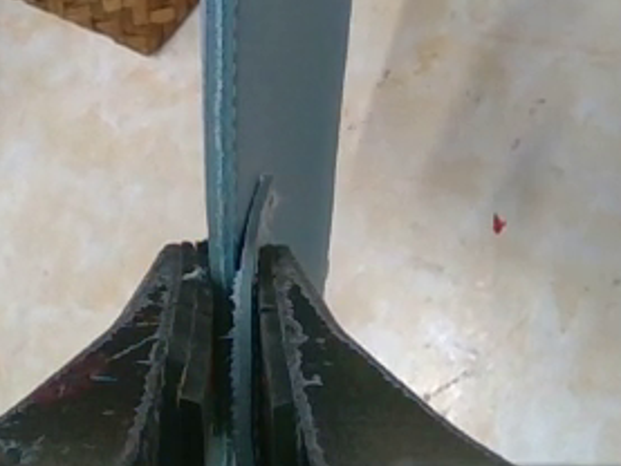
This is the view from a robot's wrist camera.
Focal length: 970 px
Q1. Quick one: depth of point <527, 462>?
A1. 296mm.

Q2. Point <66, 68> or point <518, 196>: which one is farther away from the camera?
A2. Point <66, 68>.

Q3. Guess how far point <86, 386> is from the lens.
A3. 90mm.

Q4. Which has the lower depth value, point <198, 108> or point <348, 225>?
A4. Point <348, 225>.

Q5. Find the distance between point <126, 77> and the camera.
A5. 445mm.

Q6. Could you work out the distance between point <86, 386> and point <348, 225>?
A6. 263mm.

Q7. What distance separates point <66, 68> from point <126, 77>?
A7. 50mm.

